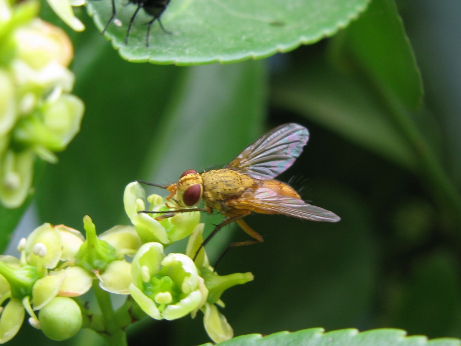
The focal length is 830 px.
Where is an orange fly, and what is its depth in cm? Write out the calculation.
Position in the image: (247, 184)
Edges: (144, 212), (307, 141)
Apparent span = sqrt((307 - 144)**2 + (212 - 141)**2) = 178 px
Actual span ~ 1.6 cm
Distance from the camera = focal length * actual span / apparent span = 830 * 1.6 / 178 = 7.5 cm
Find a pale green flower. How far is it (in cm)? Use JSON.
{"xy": [164, 283], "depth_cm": 5.5}
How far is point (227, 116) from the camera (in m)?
0.080
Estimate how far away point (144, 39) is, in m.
0.063
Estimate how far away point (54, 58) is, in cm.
4.2
